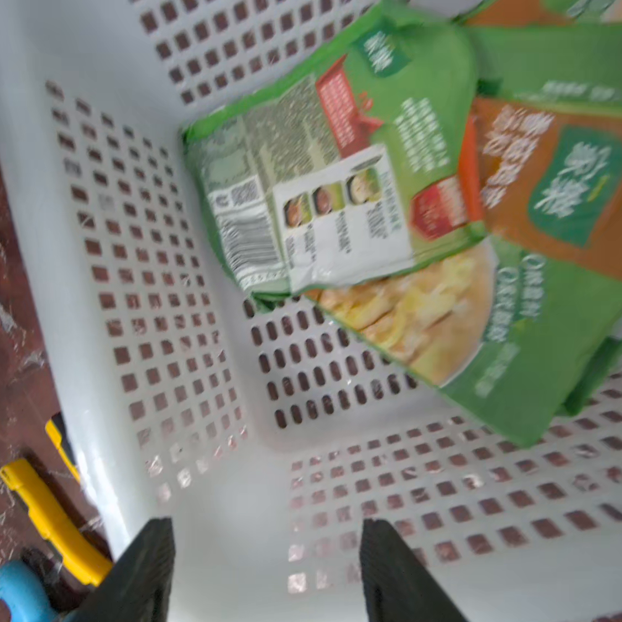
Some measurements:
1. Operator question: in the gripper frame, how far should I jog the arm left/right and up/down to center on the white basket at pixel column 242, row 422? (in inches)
Move 0.5 inches to the left and 1.9 inches down.
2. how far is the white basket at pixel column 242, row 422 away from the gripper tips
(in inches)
roughly 4.4 inches
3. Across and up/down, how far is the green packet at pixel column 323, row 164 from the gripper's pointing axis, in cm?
The sideways and vertical offset from the gripper's axis to the green packet at pixel column 323, row 164 is 2.9 centimeters to the right and 7.1 centimeters up.
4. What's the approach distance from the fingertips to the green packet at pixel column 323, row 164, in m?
About 0.150 meters, forward only.
